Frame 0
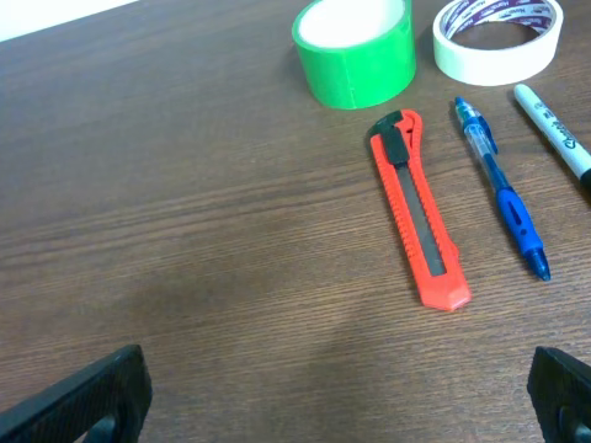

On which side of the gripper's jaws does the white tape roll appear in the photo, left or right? right
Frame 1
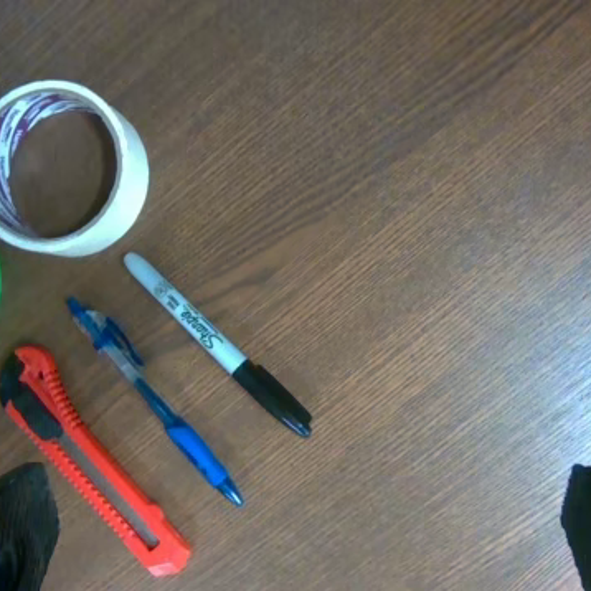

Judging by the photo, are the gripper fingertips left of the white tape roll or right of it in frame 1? right
